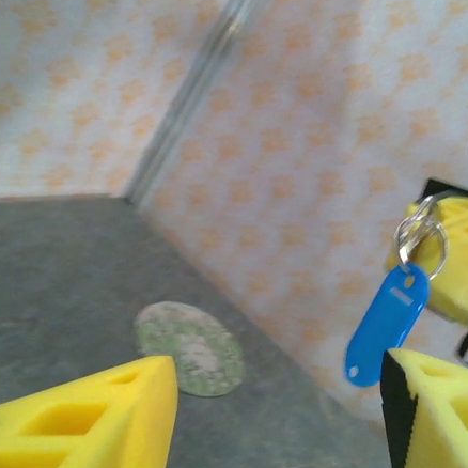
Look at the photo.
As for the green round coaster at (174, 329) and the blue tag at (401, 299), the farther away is the green round coaster.
